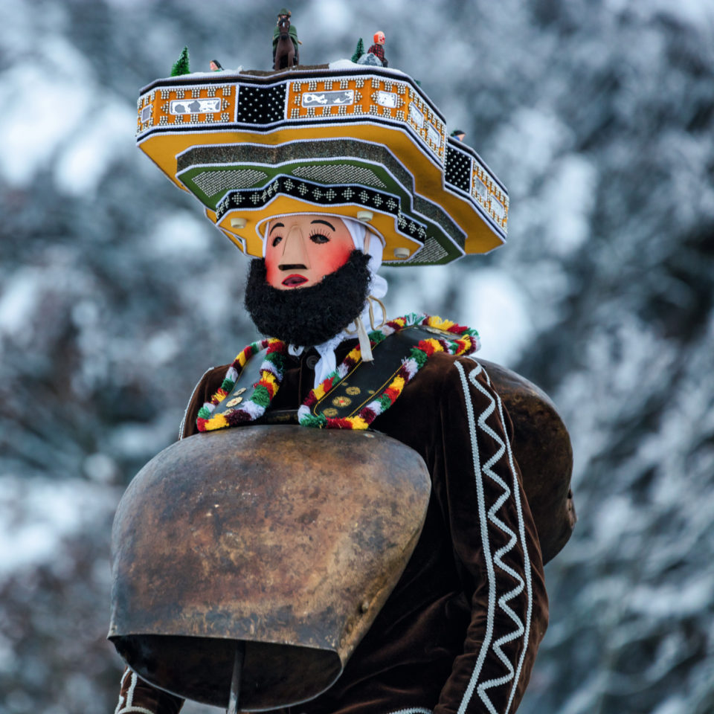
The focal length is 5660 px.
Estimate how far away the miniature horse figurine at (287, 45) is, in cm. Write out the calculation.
Edge pixels: (286, 14), (286, 67)
Real size ≈ 9.3 cm
Size in the image = 67 - 14 = 53 px
Depth = focal length × real size / size in the image = 5660 × 9.3 / 53 = 993.2 cm
